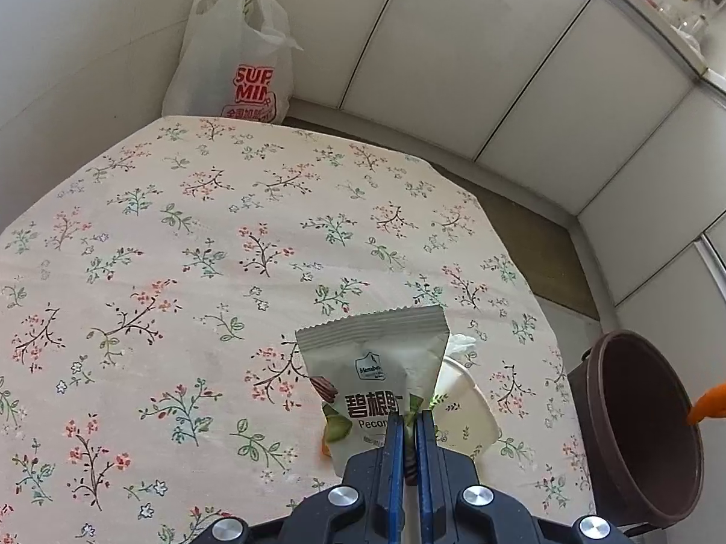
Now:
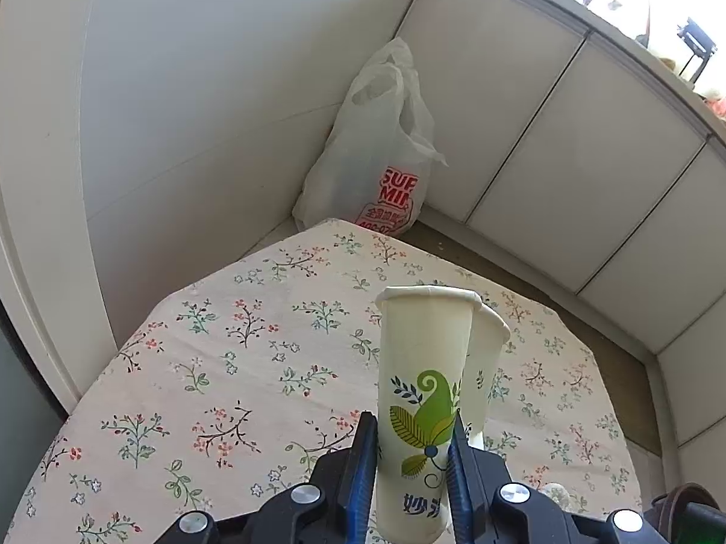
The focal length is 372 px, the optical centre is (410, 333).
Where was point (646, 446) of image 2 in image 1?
[578, 309]
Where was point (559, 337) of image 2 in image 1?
[427, 181]
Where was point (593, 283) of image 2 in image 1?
[489, 147]
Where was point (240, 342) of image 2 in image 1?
[55, 248]
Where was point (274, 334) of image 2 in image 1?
[86, 231]
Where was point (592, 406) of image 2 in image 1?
[475, 247]
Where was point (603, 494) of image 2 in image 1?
[501, 344]
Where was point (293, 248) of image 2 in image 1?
[116, 152]
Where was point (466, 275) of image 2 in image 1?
[308, 135]
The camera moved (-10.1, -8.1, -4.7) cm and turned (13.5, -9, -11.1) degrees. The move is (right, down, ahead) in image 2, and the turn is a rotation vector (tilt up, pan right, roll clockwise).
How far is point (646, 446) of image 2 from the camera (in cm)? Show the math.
Match in image 1: (578, 309)
Lens distortion: too large to triangulate
Estimated depth ≈ 89.6 cm
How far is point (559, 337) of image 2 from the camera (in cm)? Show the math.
Match in image 1: (427, 181)
Lens distortion: too large to triangulate
Estimated depth ≈ 53.3 cm
